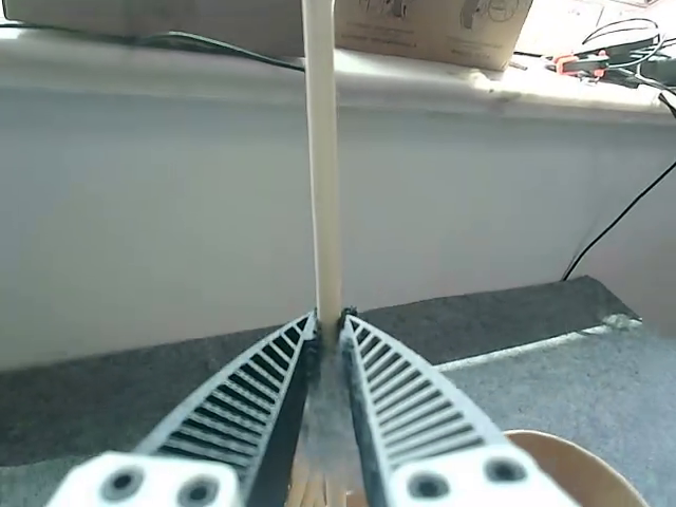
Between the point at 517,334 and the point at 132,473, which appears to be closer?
the point at 132,473

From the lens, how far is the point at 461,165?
0.468 meters

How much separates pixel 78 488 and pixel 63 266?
341 millimetres

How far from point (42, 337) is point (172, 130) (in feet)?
0.677

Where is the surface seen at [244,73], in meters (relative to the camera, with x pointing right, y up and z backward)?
(-0.062, 0.120, -0.316)

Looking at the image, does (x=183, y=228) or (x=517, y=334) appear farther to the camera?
(x=517, y=334)

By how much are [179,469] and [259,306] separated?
15.72 inches

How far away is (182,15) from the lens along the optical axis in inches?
11.23

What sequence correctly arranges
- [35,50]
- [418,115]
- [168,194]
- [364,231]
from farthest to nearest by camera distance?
[364,231], [418,115], [168,194], [35,50]

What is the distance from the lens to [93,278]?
1.248 feet

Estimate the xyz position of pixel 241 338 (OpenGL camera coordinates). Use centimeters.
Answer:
(-9.5, -8.2, -46.7)

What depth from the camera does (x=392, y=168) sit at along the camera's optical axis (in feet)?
1.429

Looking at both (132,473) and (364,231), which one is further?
(364,231)

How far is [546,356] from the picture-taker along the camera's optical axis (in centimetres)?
51.8

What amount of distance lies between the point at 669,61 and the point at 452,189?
30.8 cm

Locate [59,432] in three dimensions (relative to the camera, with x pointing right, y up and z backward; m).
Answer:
(-0.207, -0.132, -0.355)

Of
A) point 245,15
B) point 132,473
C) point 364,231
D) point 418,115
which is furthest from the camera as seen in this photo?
point 364,231

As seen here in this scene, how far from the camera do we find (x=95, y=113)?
312 millimetres

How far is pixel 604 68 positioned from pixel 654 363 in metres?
0.337

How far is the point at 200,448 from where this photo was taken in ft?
0.278

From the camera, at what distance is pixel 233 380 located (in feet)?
0.341

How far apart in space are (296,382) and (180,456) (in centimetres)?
3.7

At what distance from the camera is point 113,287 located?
39.2 cm
